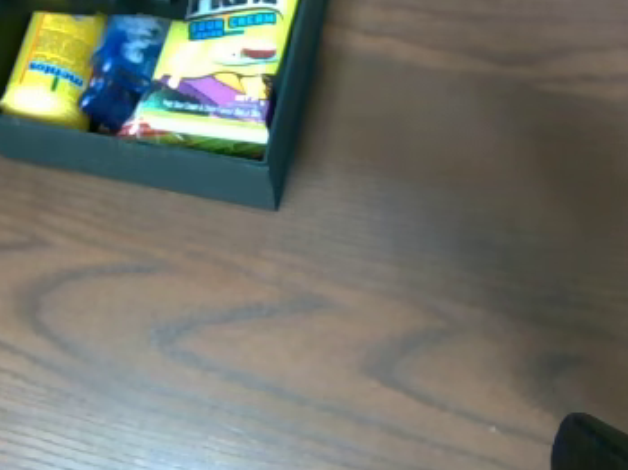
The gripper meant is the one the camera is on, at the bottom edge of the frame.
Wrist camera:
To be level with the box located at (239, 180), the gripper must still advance 26.3 centimeters.
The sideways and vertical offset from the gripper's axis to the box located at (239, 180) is 1.4 centimeters to the left and 3.7 centimeters down.
